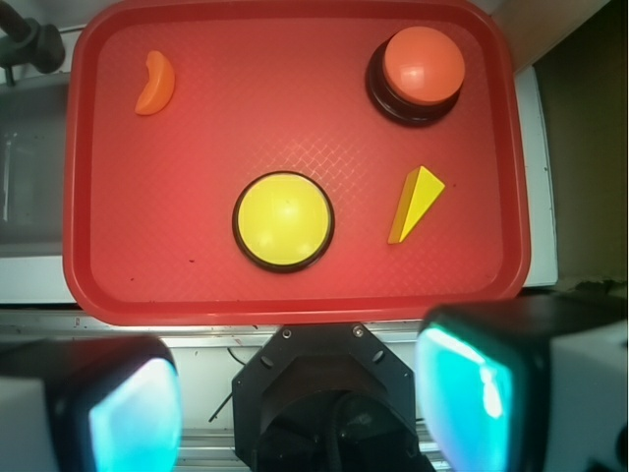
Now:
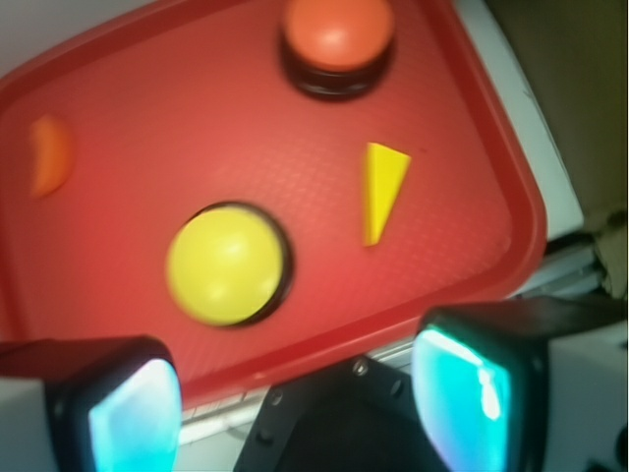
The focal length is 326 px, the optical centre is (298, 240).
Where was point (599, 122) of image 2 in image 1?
[592, 208]
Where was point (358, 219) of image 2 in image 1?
[388, 221]
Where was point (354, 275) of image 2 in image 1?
[371, 263]
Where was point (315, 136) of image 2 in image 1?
[376, 146]
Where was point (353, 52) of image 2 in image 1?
[426, 91]
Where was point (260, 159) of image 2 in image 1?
[328, 149]
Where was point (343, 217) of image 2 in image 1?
[377, 216]
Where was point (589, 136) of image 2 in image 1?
[581, 216]
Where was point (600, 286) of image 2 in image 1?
hidden
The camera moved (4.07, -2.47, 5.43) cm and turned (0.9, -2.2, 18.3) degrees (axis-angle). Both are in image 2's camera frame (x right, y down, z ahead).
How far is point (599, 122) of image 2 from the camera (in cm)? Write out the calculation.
In image 1: (592, 208)
Lens distortion: too large to triangulate
Depth by eye ≈ 19.8 cm
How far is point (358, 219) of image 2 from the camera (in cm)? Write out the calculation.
In image 1: (388, 221)
Lens distortion: small
With the camera's turn undone = (388, 221) rotated by (-0.9, 2.2, -18.3) degrees = (391, 196)
Parallax in x = 391 - 358 = 33 px
Pixels from centre = 391 - 298 = 93 px
Depth = (focal length · move right - pixels from centre · move ahead) / parallax = (326 · 4.07 - 93 · 5.43) / 33 = (1326.82 - 504.99) / 33 = 821.83 / 33 = 24.9 cm
